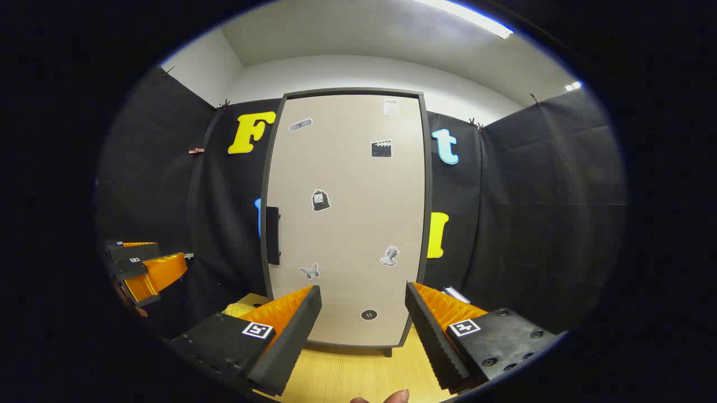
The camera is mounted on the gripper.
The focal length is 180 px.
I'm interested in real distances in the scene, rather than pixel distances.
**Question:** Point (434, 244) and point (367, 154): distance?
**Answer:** Around 736 mm.

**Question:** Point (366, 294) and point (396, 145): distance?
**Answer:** Around 398 mm.

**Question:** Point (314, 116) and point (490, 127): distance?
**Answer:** Around 1217 mm.

